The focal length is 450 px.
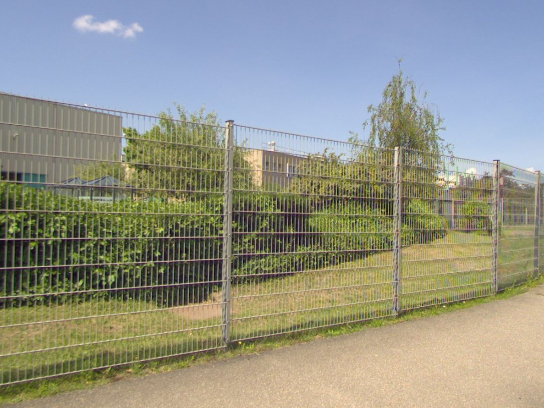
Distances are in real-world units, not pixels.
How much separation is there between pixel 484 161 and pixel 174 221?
4.70 metres

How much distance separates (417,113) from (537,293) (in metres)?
18.4

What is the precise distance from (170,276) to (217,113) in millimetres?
8292

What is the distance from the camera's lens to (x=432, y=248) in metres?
11.7

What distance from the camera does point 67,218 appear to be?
221 inches

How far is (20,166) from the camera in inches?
1754

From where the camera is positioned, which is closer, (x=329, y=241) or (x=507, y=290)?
(x=507, y=290)

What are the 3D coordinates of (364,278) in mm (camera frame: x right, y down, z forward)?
(1579, 1231, 7823)

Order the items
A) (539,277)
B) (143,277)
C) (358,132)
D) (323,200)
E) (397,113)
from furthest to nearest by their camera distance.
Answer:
(358,132), (397,113), (323,200), (539,277), (143,277)

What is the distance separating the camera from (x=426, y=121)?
78.1 feet

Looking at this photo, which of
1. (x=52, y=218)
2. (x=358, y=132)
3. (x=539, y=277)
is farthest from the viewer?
(x=358, y=132)

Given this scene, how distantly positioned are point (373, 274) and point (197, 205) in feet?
11.0

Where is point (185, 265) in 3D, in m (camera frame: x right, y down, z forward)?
(-1.26, 0.86, 6.56)

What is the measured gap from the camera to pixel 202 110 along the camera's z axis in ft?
46.9

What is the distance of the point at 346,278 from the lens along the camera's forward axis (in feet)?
25.5

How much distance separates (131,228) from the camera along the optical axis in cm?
627

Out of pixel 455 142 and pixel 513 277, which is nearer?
pixel 513 277

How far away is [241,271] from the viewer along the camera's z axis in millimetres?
7133

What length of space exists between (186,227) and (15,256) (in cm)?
219

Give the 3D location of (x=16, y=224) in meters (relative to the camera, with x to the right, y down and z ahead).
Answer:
(-2.95, 0.23, 5.18)

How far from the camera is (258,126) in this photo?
4511mm

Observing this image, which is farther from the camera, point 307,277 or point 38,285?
point 307,277

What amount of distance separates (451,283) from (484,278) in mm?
1075
